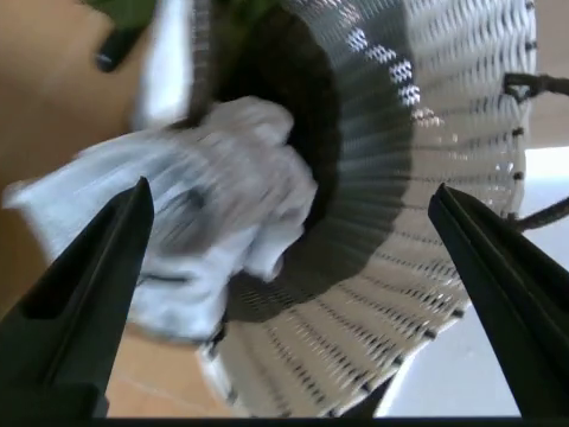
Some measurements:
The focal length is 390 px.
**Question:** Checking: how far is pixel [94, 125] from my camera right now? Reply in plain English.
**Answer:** Relative to the camera, pixel [94, 125] sits at a depth of 58.8 cm.

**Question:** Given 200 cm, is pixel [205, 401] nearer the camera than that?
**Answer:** yes

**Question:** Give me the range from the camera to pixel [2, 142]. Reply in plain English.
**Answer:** The camera sees pixel [2, 142] at a depth of 53.6 cm.

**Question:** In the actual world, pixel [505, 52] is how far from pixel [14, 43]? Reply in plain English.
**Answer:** distance from pixel [505, 52] to pixel [14, 43] is roughly 63.2 cm

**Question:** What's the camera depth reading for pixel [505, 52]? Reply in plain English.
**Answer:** In camera coordinates, pixel [505, 52] has a depth of 37.9 cm.

